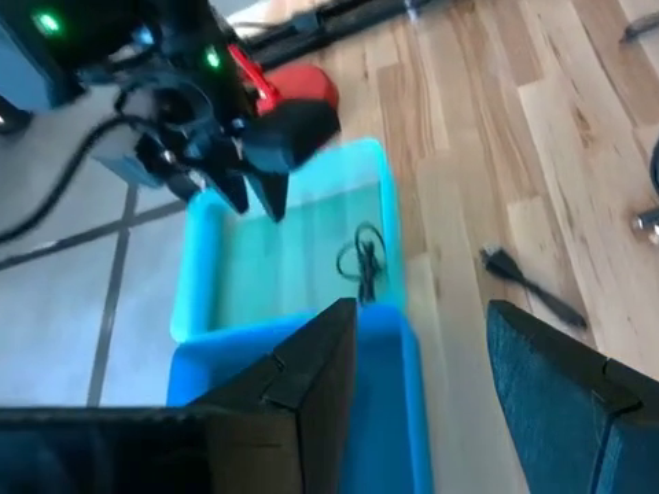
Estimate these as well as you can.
[request] What's the z-distance of the blue bin at (387,464) from the camera?
[reply] Around 15.9 inches
[request] In the picture from the camera on the wrist, what's the up/down difference between the blue bin at (387,464) and the gripper's direction line?
[reply] Down 10.4 inches
[request] Sideways move to line up with the blue bin at (387,464), please.
[reply] Left 0.4 inches
